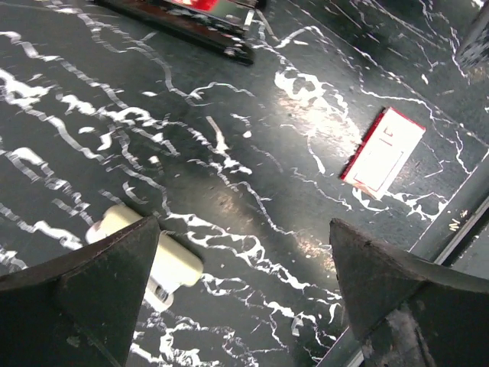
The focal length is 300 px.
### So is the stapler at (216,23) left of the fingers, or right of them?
left

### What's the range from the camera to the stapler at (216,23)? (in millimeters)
236

